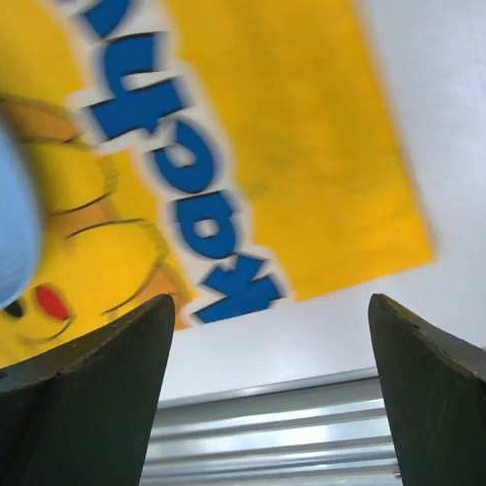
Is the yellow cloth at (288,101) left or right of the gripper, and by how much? right: 0.8 cm
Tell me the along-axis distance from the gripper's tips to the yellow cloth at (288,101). 11.1 cm
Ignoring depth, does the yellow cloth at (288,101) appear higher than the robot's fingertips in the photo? yes
